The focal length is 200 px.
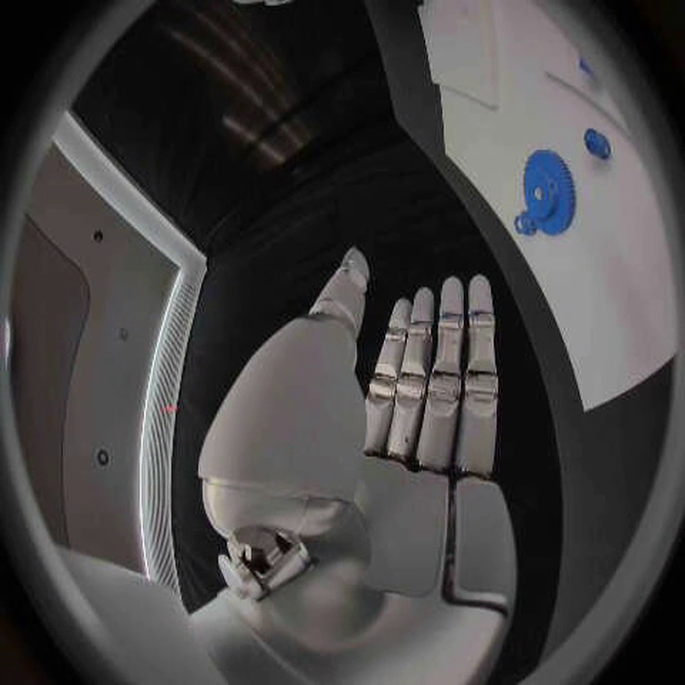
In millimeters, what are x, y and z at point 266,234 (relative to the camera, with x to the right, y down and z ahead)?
(-581, -640, 1273)

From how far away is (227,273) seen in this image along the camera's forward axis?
1364 mm

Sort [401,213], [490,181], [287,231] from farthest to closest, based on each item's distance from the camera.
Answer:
[287,231] → [401,213] → [490,181]

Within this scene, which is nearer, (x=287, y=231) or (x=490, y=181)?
(x=490, y=181)

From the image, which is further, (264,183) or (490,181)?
(264,183)

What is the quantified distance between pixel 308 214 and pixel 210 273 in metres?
1.104

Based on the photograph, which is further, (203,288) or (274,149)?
(203,288)

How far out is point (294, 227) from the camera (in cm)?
115.2

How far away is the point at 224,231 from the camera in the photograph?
4.962 ft

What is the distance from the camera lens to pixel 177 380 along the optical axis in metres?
1.281

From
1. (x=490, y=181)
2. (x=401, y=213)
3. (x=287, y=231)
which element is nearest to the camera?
(x=490, y=181)

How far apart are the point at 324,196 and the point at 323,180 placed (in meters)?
0.159

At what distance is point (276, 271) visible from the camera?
1.110 metres

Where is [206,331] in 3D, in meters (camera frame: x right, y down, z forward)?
(-1.095, -0.074, 1.299)

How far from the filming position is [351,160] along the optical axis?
1.121m

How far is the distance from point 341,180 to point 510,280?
1.210 meters

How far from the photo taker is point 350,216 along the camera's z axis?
986 millimetres

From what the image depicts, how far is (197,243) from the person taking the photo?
4.966 feet

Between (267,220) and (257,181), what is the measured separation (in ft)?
0.926

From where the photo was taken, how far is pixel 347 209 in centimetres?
100.9

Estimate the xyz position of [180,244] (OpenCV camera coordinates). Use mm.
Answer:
(-1492, -718, 1295)

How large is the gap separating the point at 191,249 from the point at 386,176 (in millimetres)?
1744

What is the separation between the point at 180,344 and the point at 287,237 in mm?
1208
